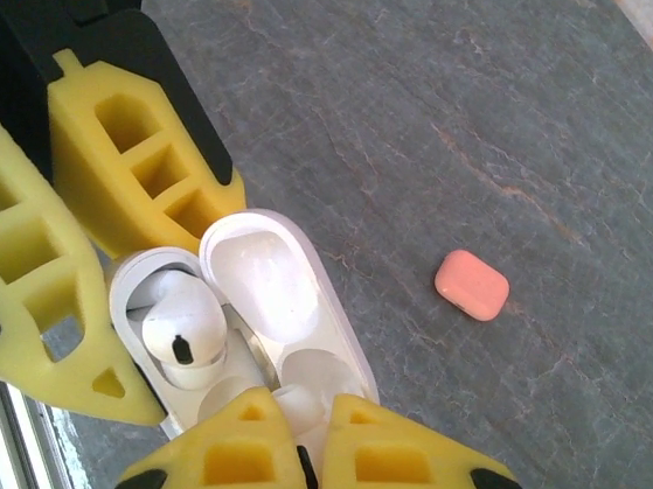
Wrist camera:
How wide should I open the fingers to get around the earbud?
1.5 cm.

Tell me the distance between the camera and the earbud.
8.0 cm.

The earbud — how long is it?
2.3 cm.

